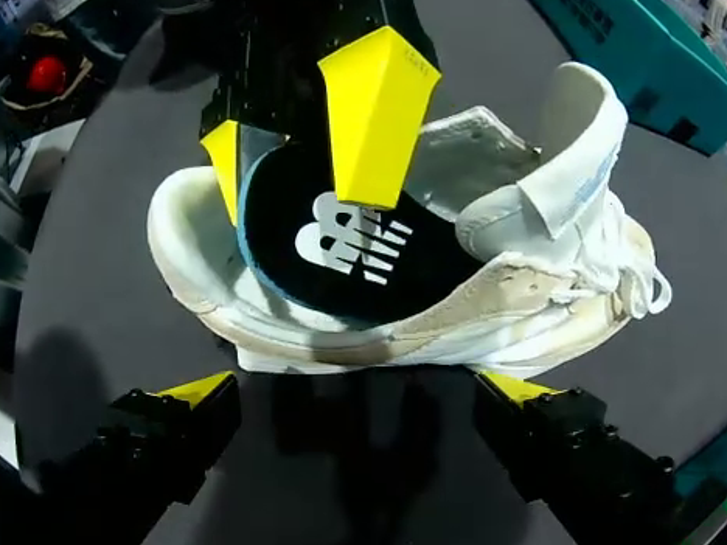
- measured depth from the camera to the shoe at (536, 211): 7.7 cm.
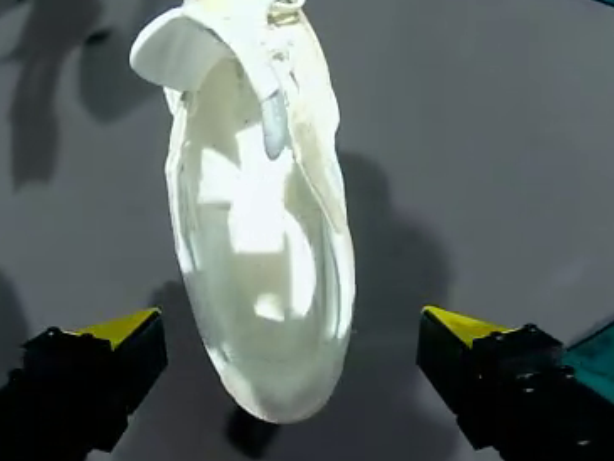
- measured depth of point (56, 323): 23.4 cm.
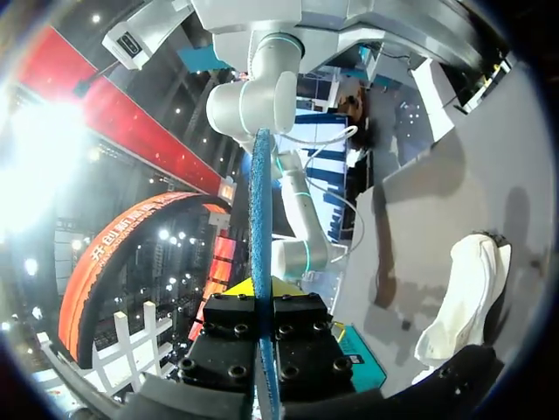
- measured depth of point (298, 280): 48.6 cm.
